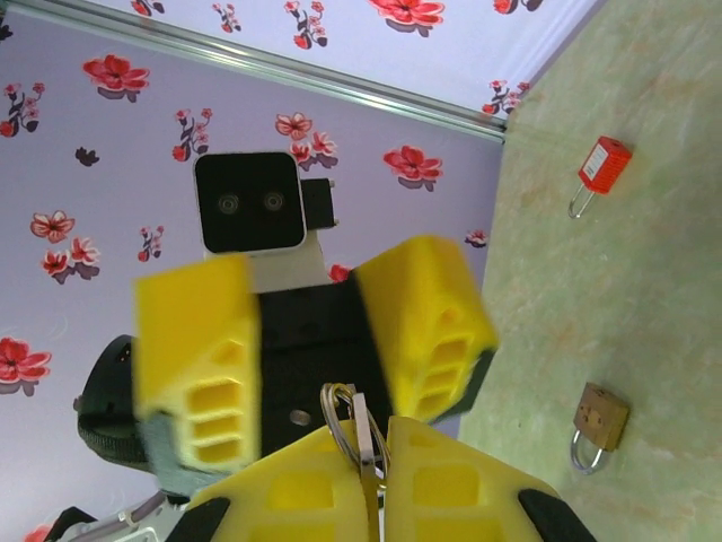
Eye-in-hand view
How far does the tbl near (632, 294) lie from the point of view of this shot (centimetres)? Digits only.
37

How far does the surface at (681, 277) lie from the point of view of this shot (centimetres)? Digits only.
33

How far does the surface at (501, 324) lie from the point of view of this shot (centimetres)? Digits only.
62

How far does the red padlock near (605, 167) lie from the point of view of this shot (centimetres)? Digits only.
43

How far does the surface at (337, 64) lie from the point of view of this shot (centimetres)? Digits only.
82

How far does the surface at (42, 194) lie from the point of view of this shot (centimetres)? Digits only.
75

